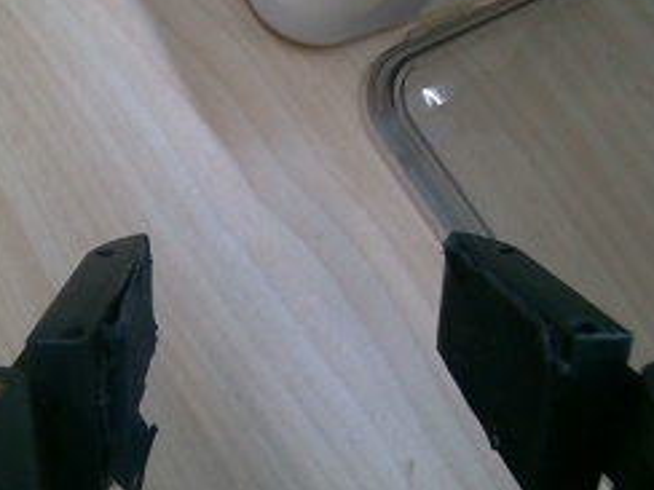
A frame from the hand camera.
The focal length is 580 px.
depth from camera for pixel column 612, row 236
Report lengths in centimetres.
Roughly 24 cm from the viewpoint.
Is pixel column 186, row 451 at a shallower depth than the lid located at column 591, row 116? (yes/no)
Yes.
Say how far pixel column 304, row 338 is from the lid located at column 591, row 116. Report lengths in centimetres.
roughly 16 cm
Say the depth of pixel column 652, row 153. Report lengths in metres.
Roughly 0.27 m from the viewpoint.
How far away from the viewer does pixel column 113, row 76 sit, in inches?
About 7 in from the camera.
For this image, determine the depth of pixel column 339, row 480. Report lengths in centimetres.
17 cm.
